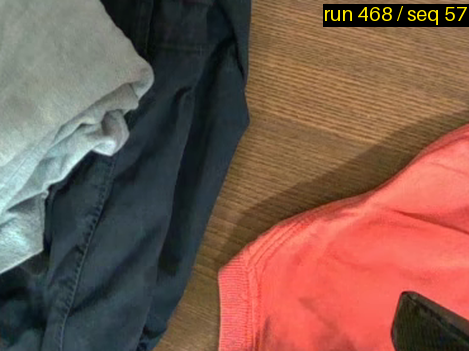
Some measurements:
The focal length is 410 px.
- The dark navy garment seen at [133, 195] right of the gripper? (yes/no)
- no
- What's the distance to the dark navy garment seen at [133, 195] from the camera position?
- approx. 8.4 inches
